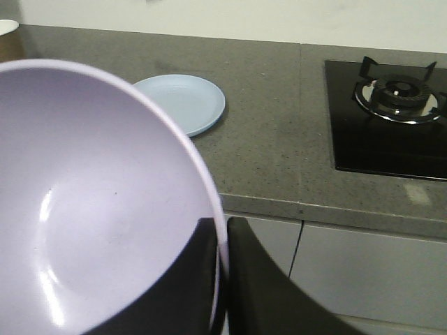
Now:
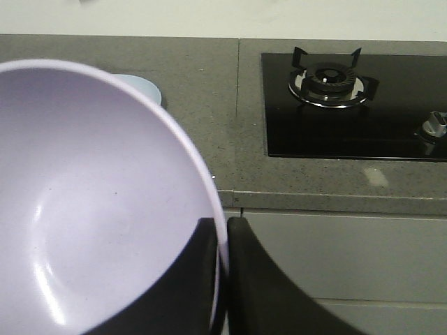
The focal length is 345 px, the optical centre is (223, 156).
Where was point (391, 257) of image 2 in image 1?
out of view
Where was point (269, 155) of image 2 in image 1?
[336, 168]
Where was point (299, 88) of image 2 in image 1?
[367, 99]
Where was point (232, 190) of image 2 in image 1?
[298, 202]
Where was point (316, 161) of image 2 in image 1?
[388, 179]
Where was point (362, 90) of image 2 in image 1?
[436, 106]
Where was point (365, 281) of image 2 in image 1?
[424, 308]
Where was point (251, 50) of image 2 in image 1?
[313, 57]
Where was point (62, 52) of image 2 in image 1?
[126, 49]
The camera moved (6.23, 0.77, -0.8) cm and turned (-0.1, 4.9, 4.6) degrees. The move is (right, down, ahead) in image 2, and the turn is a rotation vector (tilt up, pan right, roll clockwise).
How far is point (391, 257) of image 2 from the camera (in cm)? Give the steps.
Match in image 1: out of view, so can't triangulate
Estimated depth ≈ 66.0 cm
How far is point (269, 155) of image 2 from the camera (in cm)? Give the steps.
Match in image 1: (336, 168)
Lens distortion: small
Corrected for the turn = (336, 168) rotated by (0.1, -4.9, -4.6) degrees = (305, 159)
Parallax in x = 305 − 269 = 36 px
Pixels from centre = 305 − 223 = 82 px
Depth = (focal length × move right − pixels from centre × move ahead) / parallax = (345 × 6.23 − 82 × (-0.8)) / 36 = (2149.35 − (-65.6)) / 36 = 2214.95 / 36 = 61.5 cm
